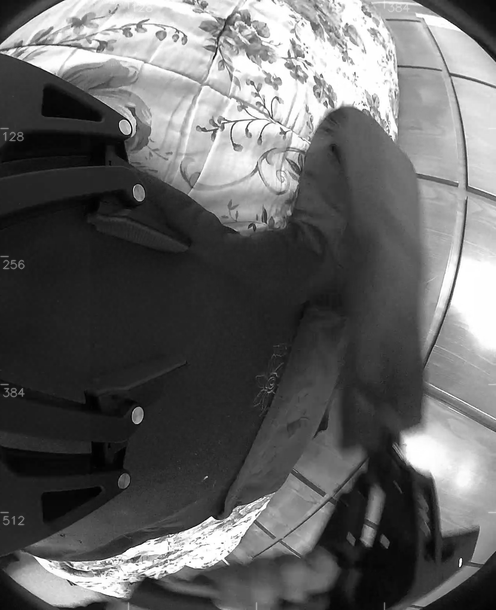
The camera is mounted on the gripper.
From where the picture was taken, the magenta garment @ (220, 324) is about 145 mm away.
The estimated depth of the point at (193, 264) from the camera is 120 mm.
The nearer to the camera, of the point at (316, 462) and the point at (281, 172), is the point at (281, 172).
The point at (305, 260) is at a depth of 169 mm.
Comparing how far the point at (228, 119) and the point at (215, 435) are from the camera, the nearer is the point at (228, 119).
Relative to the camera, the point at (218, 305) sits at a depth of 139 mm.
